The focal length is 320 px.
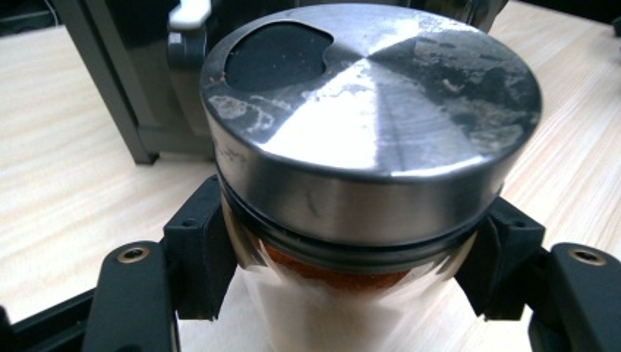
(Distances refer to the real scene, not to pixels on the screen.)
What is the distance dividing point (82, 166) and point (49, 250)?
0.218 ft

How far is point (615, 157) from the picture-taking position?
251mm

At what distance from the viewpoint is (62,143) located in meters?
0.232

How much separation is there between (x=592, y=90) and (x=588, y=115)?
0.061 metres

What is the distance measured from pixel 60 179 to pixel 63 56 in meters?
0.202

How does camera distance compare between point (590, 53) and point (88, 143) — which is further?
point (590, 53)

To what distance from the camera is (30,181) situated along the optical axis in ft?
0.665

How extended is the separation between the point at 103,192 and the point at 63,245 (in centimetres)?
3.9

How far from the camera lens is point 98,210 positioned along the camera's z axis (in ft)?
0.622

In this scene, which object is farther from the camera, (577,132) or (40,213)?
(577,132)

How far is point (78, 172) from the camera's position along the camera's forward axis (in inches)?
8.30

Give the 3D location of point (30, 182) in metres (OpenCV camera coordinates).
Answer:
(-0.180, 0.004, 0.202)

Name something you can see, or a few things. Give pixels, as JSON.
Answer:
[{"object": "jar", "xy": [366, 182]}]

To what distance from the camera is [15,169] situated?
0.210 meters

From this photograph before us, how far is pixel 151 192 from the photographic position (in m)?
0.203

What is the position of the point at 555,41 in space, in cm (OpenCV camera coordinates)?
(33.4, -18.3, 43.0)

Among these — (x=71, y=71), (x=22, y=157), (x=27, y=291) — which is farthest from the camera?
(x=71, y=71)

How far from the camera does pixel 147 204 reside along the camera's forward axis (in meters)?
0.196
